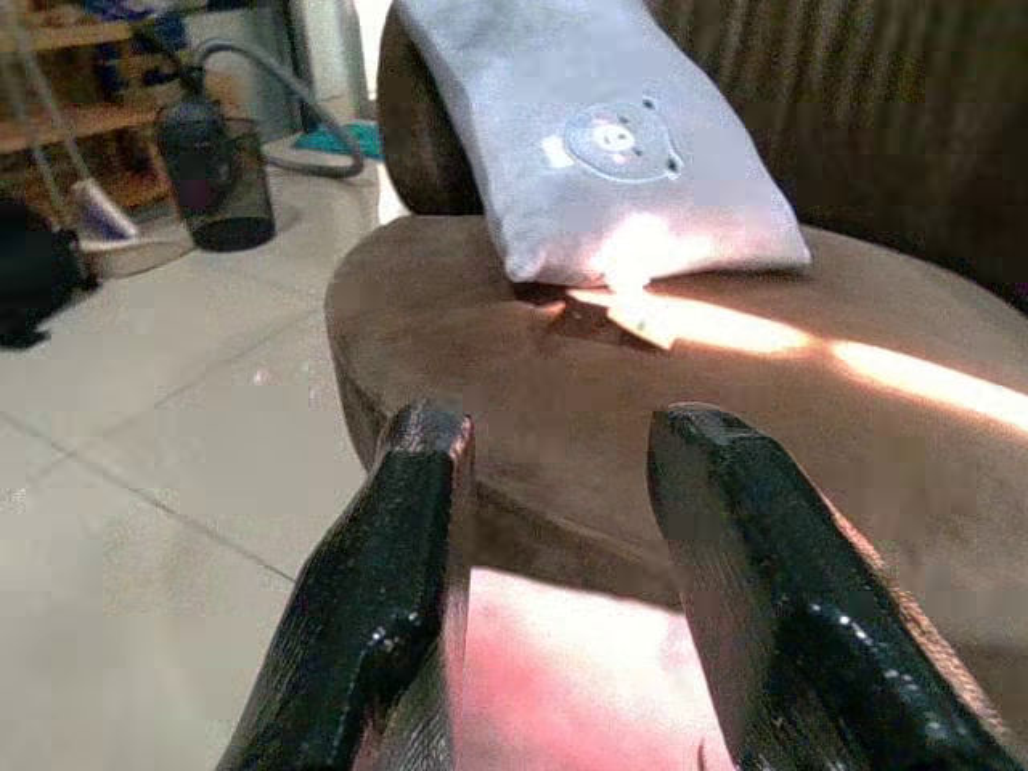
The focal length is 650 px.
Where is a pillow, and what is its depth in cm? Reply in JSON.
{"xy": [619, 169], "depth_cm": 44.4}
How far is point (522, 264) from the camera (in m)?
0.433
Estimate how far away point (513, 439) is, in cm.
42.9
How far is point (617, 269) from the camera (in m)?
0.463
